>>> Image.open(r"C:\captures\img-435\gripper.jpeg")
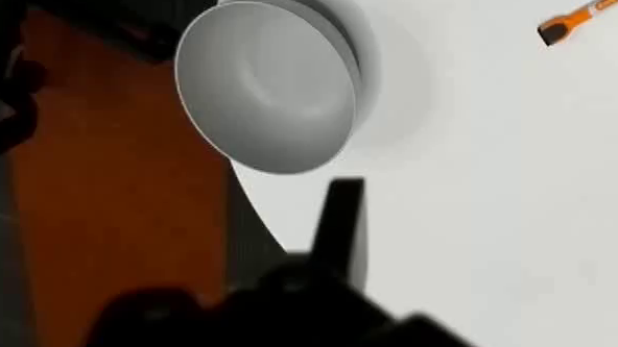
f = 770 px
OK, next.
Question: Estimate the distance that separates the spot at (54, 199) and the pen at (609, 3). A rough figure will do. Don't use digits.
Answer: One hundred forty-four centimetres

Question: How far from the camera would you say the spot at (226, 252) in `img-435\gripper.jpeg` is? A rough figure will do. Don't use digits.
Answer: One hundred sixty-seven centimetres

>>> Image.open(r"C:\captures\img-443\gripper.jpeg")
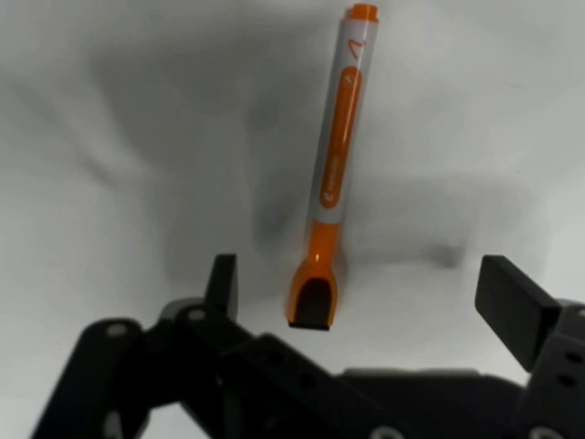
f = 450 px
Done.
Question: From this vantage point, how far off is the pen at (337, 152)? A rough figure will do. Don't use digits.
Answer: Sixteen centimetres

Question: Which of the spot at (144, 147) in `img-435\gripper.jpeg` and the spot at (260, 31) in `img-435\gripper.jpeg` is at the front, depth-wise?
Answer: The spot at (260, 31) in `img-435\gripper.jpeg`

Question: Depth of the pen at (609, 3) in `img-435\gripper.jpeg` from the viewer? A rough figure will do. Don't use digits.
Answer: Fifty-eight centimetres

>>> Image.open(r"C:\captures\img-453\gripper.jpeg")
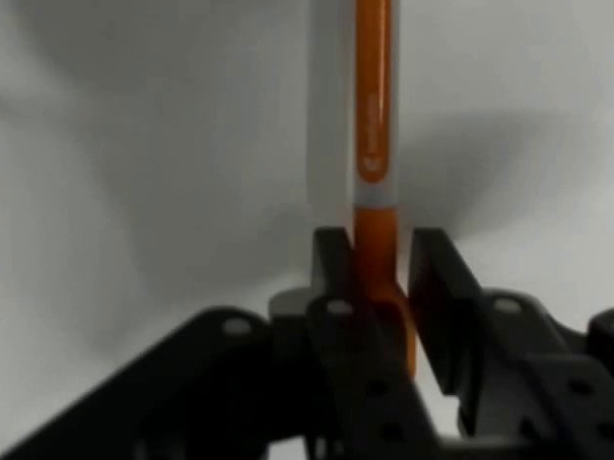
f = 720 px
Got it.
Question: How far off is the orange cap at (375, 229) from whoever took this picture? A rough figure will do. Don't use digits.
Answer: Seventeen centimetres

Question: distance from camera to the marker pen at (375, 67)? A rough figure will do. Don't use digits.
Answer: Sixteen centimetres

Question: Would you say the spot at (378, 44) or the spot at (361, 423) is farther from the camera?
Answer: The spot at (378, 44)

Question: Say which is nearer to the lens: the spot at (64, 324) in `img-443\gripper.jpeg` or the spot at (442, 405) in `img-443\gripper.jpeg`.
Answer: The spot at (442, 405) in `img-443\gripper.jpeg`

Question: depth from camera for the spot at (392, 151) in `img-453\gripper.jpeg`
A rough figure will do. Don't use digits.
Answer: Sixteen centimetres

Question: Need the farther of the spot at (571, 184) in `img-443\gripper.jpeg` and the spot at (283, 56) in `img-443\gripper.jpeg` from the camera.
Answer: The spot at (571, 184) in `img-443\gripper.jpeg`

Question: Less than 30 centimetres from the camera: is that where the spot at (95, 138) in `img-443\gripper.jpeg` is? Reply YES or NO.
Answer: YES

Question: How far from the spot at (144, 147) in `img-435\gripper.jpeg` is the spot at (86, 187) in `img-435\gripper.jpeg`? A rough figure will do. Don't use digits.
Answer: Twenty centimetres

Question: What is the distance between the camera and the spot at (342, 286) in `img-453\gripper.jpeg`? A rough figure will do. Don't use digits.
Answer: Fourteen centimetres

